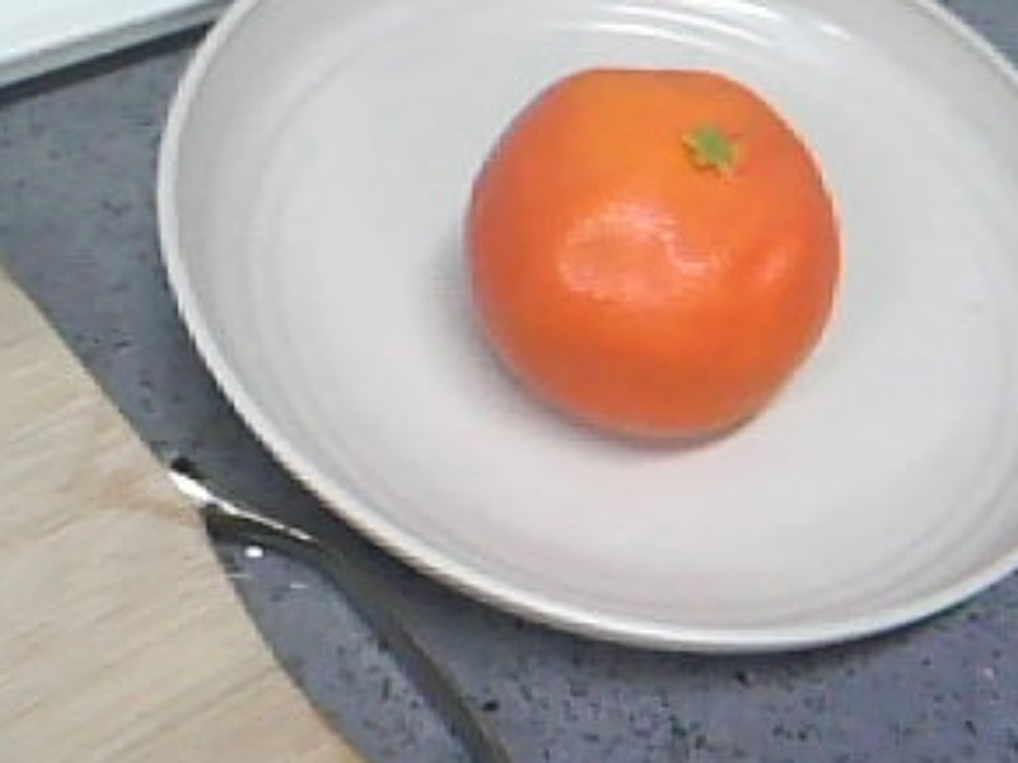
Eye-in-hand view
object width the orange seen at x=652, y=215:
69 mm
